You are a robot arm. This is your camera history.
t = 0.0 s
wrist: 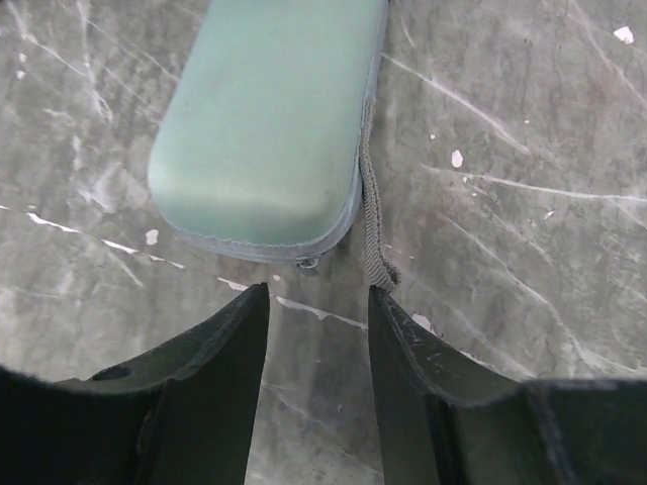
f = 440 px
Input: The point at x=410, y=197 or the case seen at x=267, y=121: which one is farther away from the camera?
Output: the point at x=410, y=197
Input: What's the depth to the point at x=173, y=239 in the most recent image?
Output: about 19.9 cm
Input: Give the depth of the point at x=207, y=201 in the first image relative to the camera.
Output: about 13.7 cm
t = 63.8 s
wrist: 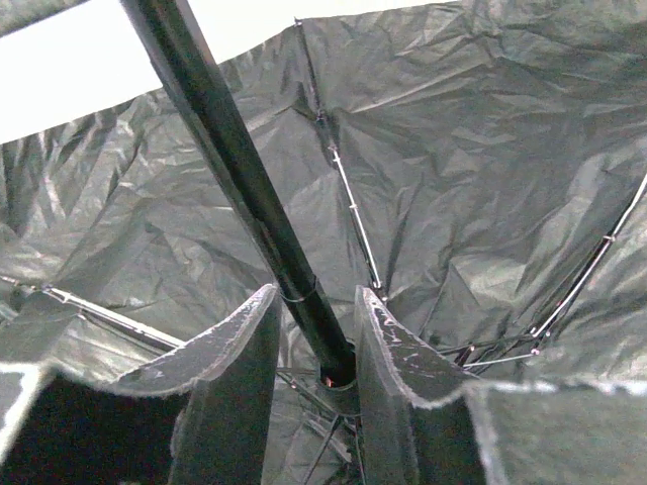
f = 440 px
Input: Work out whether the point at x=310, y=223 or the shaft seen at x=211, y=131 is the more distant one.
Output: the point at x=310, y=223
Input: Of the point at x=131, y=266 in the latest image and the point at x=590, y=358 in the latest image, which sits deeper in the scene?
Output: the point at x=131, y=266 in the latest image
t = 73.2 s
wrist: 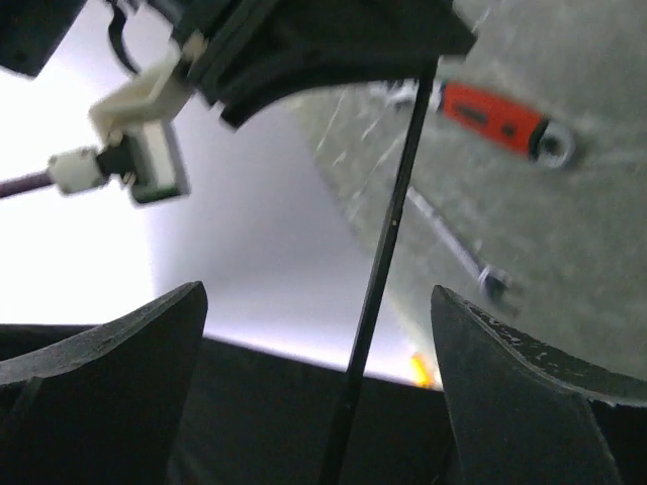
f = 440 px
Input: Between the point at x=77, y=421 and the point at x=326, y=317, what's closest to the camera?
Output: the point at x=77, y=421
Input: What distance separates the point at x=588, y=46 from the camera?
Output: about 28.6 cm
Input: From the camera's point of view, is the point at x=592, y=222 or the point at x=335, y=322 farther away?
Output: the point at x=335, y=322
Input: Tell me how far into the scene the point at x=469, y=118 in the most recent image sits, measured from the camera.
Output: about 38.3 cm
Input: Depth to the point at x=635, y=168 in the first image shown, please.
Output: about 18.9 cm
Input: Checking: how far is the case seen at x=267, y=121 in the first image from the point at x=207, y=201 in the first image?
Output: about 3.2 cm
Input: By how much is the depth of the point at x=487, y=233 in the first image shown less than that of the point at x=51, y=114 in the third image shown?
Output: 42.6 cm
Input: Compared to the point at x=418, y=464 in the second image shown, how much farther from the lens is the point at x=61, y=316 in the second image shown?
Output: about 25.3 cm
